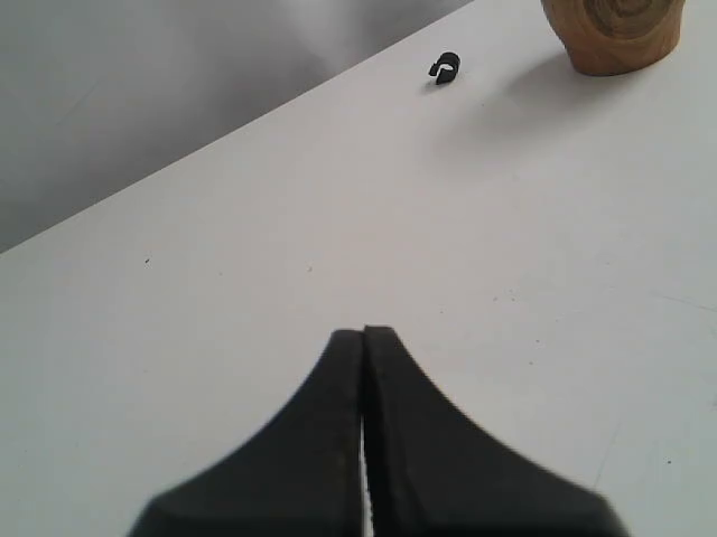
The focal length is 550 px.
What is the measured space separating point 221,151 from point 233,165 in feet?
0.164

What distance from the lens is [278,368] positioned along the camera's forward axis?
35.1cm

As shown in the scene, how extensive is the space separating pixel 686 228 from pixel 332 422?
0.280 metres

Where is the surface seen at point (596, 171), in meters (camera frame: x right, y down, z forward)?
(0.152, -0.045, 0.351)

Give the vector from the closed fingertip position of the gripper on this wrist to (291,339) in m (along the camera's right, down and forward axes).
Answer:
(-0.044, 0.032, 0.245)

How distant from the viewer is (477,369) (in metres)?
0.287

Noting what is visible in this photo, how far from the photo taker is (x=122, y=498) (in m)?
0.329

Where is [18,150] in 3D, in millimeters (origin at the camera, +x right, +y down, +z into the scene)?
(-408, -113, 673)

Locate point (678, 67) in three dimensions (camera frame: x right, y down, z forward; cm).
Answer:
(22.7, -12.4, 39.3)

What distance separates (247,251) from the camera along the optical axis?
1.517ft

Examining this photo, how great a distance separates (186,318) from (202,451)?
129 mm

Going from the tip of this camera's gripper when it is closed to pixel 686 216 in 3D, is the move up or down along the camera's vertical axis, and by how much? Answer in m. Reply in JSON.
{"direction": "up", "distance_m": 0.046}

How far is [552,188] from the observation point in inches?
13.99

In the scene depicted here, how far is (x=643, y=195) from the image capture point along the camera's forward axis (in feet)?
1.053

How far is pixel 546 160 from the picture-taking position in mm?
379

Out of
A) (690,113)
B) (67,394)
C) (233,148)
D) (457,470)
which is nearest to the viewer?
(457,470)

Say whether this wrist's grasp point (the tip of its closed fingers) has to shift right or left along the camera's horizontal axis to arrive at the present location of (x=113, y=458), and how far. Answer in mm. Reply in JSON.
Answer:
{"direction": "left", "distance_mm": 157}

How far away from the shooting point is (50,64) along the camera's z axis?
63.1 cm

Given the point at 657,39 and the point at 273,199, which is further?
the point at 273,199

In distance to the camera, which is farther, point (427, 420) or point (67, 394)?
point (67, 394)

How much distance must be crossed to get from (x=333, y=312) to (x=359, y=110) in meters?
0.269

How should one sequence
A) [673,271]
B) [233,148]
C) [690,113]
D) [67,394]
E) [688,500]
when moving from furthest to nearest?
[233,148] → [67,394] → [690,113] → [673,271] → [688,500]

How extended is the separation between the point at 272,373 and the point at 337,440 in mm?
288

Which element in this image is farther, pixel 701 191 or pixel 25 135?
pixel 25 135

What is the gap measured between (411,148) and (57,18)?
0.433m

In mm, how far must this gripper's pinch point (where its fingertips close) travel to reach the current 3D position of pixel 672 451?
173

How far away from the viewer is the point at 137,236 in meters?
0.560
